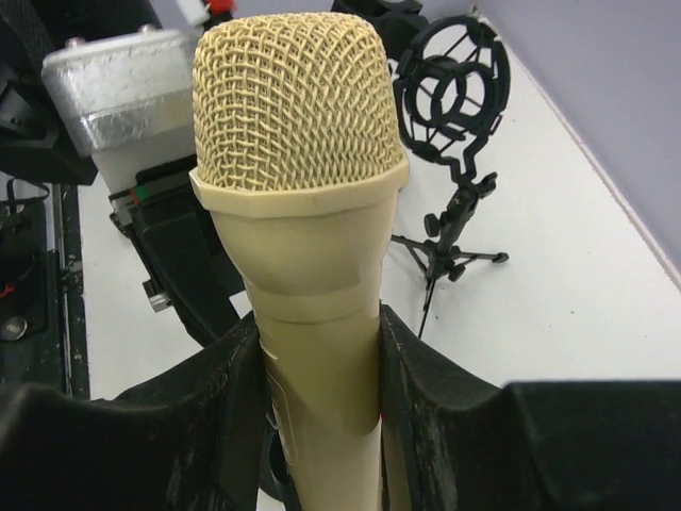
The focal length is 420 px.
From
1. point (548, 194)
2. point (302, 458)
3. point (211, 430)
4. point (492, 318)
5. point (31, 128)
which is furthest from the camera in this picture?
point (548, 194)

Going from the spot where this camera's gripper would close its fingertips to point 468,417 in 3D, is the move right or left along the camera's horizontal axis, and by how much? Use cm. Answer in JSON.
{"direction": "right", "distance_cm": 1.9}

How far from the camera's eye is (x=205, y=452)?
6.6cm

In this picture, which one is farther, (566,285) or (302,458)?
(566,285)

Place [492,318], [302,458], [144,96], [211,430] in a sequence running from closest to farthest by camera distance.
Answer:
[211,430] → [144,96] → [302,458] → [492,318]

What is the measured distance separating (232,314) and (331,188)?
12.3 cm

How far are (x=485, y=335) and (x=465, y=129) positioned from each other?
273mm

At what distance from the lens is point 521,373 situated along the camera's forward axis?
0.471 m

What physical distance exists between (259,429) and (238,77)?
0.271 ft

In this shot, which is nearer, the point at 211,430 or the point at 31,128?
the point at 211,430

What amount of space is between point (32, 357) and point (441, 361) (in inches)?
22.13

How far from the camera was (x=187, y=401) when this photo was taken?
0.066 metres

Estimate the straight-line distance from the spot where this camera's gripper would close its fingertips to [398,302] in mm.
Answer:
368

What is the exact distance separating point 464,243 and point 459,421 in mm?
517

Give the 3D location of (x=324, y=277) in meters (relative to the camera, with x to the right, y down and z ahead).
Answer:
(-0.004, 0.004, 0.090)

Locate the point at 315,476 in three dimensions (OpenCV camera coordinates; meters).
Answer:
(-0.010, 0.076, 0.144)

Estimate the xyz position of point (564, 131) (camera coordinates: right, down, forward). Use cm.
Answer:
(32.8, -18.8, 61.5)

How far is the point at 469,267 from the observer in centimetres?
52.6

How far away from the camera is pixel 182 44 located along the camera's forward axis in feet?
0.371

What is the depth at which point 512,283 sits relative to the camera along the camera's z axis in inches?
20.32

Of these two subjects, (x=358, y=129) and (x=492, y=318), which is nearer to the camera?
(x=358, y=129)

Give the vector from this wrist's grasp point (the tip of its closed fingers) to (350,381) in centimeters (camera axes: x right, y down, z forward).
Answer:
(0.8, 1.4, -3.5)

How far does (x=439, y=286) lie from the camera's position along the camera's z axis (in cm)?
51.6

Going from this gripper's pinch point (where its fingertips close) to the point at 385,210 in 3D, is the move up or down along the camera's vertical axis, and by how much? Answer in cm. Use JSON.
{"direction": "up", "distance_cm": 3.0}

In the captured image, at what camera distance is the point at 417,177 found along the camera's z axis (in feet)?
1.916

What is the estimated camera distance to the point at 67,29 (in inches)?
6.20
